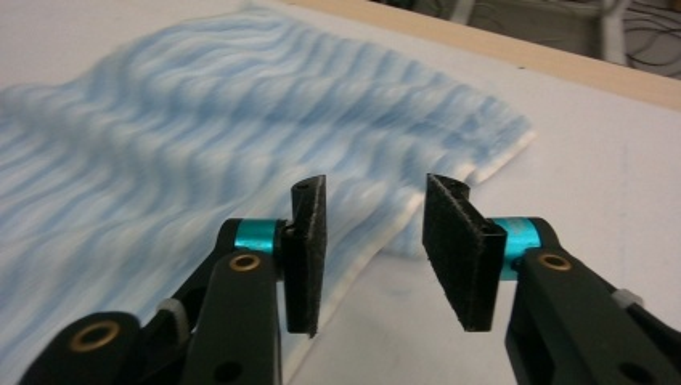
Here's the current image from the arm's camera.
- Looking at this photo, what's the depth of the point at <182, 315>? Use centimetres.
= 6.4
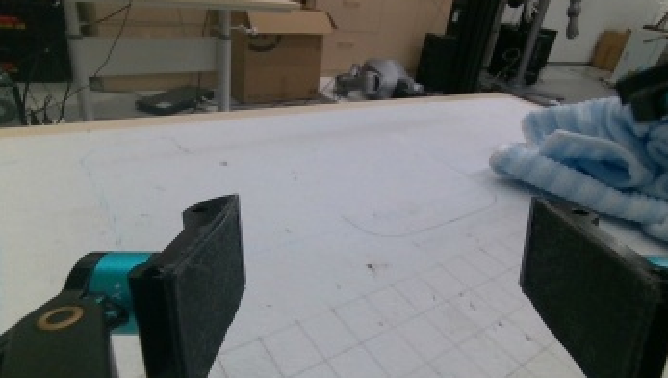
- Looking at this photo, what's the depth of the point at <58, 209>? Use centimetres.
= 25.2
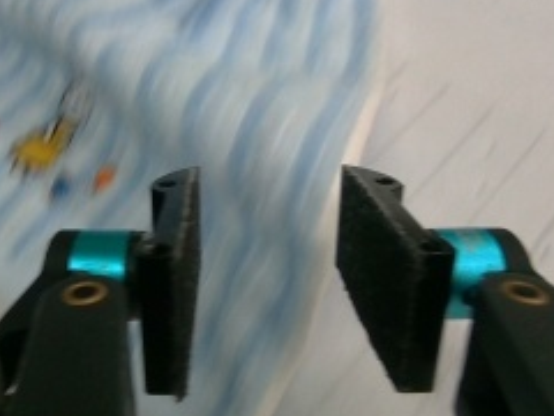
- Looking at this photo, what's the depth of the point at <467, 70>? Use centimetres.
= 21.7
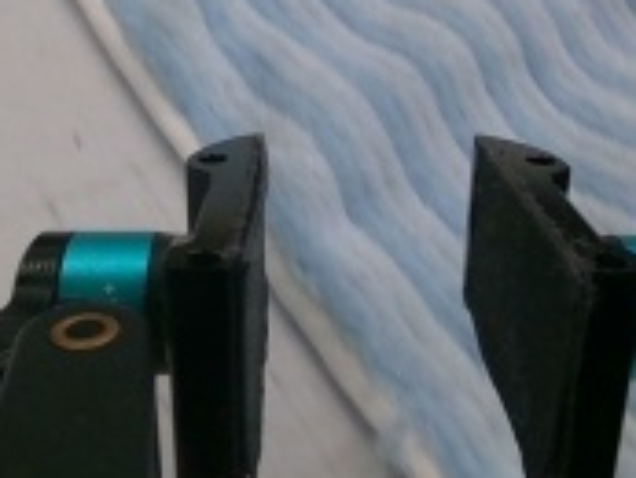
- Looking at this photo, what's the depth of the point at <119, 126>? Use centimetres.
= 17.5
